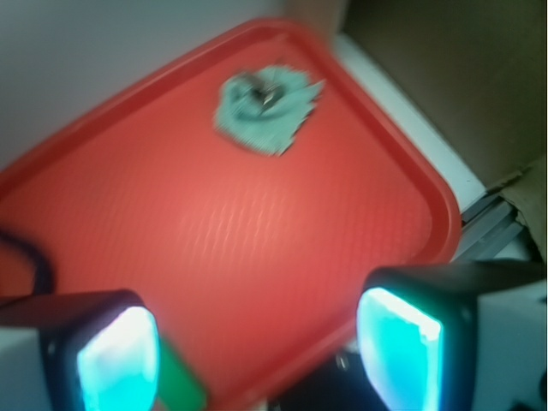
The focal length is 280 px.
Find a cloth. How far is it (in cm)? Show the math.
Position in the image: (263, 114)
Opposite edges: (224, 84), (302, 123)
Size in pixels = sqrt((302 - 224)^2 + (123 - 84)^2) = 87 px
True size ≈ 8.6 cm
Depth = focal length * true size / size in pixels = 280 * 8.6 / 87 = 27.7 cm
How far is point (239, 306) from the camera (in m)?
0.23
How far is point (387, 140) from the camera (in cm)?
25.7
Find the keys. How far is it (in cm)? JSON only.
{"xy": [259, 92], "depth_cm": 26.5}
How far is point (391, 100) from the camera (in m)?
0.28
